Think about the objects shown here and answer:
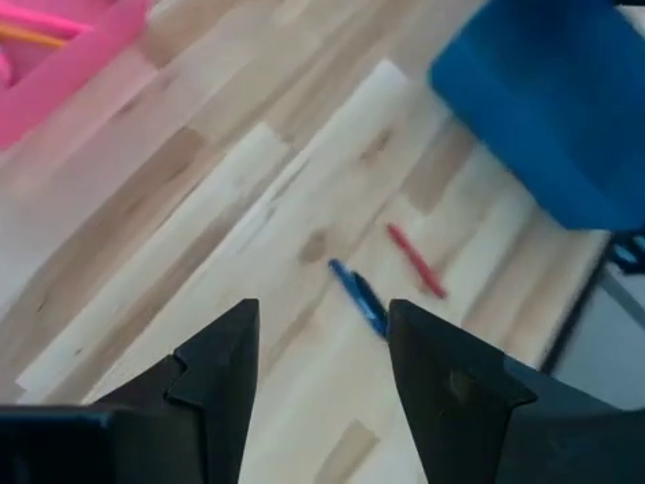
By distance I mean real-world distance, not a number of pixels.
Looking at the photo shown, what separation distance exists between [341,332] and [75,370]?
8.33 inches

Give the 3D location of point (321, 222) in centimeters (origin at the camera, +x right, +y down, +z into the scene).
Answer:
(-0.2, -1.7, 39.0)

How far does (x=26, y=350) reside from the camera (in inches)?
11.57

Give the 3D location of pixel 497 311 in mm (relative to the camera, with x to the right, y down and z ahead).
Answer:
(172, 69, 442)

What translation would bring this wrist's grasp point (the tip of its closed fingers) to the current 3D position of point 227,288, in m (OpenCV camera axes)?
(-0.080, 0.018, 0.242)

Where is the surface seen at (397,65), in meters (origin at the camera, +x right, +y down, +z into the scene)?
(0.074, -0.178, 0.446)

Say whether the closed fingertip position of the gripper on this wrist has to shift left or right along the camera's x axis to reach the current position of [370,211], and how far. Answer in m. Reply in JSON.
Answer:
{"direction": "right", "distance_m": 0.041}

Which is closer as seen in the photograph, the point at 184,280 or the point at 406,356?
the point at 406,356

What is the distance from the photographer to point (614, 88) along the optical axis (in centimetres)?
51.6

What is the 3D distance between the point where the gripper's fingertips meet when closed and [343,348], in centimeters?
27.9

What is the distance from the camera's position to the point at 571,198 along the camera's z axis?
0.444m

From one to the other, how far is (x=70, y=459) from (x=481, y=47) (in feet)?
1.783

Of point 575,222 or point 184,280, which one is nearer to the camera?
point 184,280

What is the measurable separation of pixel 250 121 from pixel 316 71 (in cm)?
8.5

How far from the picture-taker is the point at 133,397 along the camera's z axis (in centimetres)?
5.8

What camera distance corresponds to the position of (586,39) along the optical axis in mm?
500

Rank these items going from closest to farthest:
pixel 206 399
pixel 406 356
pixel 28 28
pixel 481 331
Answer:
1. pixel 206 399
2. pixel 406 356
3. pixel 28 28
4. pixel 481 331

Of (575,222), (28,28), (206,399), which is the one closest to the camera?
(206,399)

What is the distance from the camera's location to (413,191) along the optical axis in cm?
42.8

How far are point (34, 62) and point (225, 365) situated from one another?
366 millimetres

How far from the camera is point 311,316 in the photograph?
373 mm

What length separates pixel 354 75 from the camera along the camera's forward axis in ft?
1.396

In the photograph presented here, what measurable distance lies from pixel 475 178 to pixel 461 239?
0.069 m

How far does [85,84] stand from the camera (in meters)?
0.335

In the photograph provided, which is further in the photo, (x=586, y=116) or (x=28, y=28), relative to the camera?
(x=586, y=116)

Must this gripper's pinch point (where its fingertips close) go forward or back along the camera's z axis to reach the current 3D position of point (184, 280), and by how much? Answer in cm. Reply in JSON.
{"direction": "forward", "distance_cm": 23.1}

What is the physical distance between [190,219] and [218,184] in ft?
0.126
